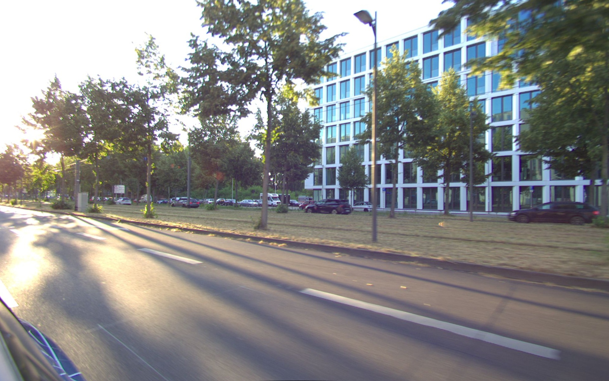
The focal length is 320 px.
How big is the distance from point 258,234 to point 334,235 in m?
2.58

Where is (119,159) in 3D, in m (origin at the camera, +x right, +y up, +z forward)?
(-25.30, 4.00, 44.29)

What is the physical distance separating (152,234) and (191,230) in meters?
1.53

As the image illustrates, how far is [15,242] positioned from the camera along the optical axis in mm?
10562

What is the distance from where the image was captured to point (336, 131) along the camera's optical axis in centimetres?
5178

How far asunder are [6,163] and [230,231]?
57618mm

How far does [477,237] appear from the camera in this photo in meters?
10.7

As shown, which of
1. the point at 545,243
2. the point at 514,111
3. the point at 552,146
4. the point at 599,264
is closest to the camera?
the point at 599,264

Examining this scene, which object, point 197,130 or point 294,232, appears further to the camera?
point 197,130

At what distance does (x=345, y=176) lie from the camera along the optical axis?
1431 inches

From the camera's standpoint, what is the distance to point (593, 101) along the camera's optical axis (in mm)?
13491

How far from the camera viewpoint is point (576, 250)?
8.19 m

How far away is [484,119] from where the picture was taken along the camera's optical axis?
2569cm

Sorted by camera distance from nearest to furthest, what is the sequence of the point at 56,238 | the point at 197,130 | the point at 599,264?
the point at 599,264 < the point at 56,238 < the point at 197,130

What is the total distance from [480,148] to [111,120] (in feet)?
87.5

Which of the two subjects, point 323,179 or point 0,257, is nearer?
point 0,257

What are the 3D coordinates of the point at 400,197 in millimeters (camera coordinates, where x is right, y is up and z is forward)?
(14007, -1153, 44210)

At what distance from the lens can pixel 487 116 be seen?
25511mm

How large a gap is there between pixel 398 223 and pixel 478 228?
4183mm

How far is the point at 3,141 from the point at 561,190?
3009 inches

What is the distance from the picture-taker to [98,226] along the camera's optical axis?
15.9m

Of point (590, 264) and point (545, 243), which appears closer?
point (590, 264)

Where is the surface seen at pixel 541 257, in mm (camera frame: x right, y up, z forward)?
(4935, -1356, 6451)
